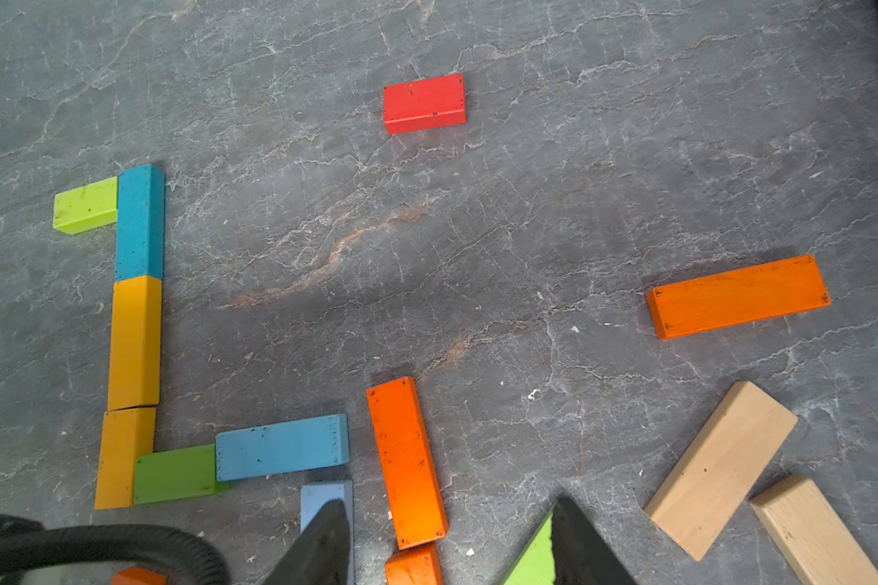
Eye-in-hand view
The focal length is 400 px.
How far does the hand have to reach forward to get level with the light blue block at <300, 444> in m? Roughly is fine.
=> approx. 0.13 meters
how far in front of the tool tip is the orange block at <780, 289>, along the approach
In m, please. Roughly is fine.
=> approx. 0.15 meters
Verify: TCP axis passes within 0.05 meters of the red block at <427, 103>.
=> no
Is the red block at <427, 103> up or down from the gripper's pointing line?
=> up
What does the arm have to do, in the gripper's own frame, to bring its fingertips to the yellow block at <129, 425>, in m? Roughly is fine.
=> 0.23 meters left, 0.11 meters down, 0.15 meters forward
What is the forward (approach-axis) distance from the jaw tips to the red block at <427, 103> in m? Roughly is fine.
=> approx. 0.26 meters
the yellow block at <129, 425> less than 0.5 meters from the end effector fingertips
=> yes
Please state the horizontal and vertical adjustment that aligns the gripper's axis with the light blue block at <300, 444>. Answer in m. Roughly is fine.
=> 0.10 meters left, 0.10 meters down
